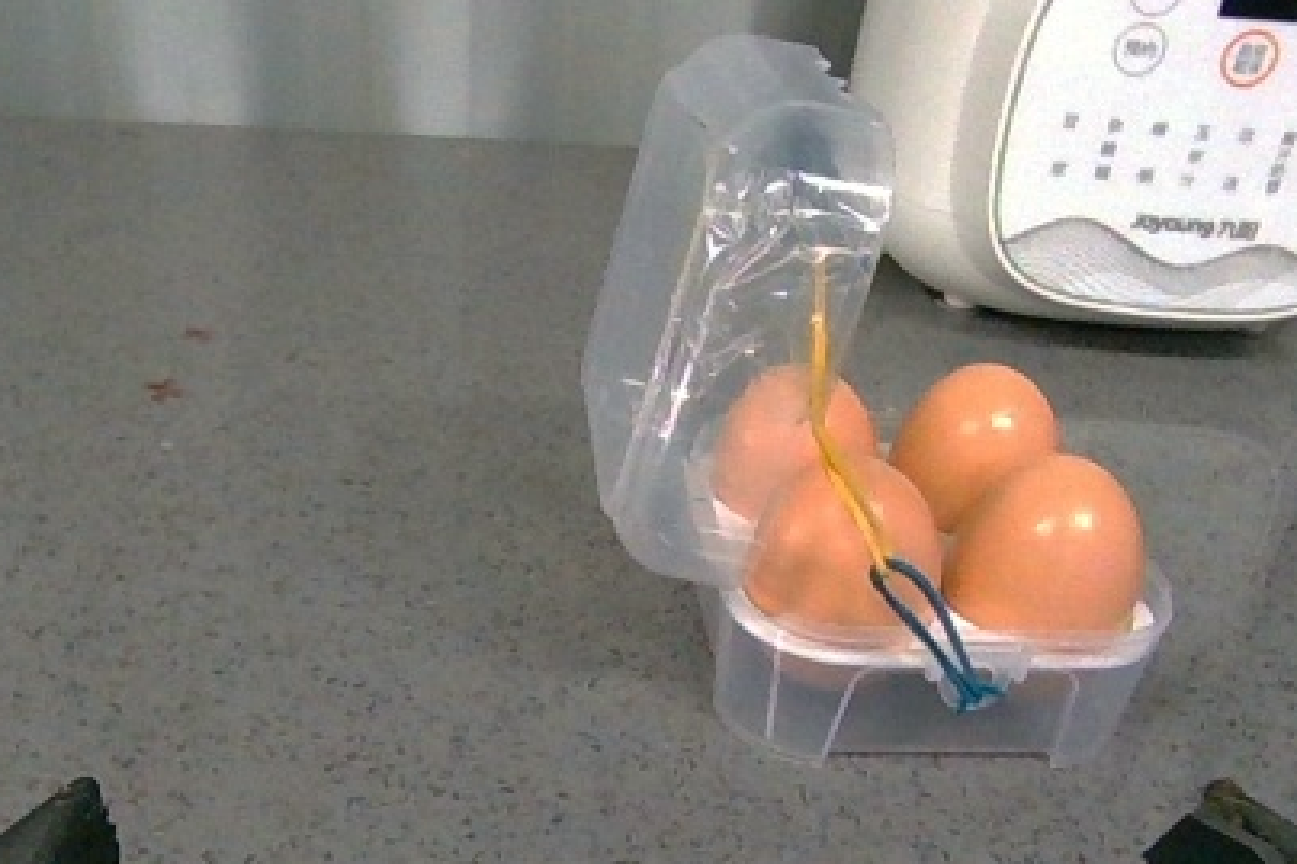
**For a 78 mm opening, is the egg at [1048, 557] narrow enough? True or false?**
True.

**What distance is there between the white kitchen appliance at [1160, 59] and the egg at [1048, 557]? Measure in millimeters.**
255 mm.

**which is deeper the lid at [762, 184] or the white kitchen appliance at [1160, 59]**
The white kitchen appliance.

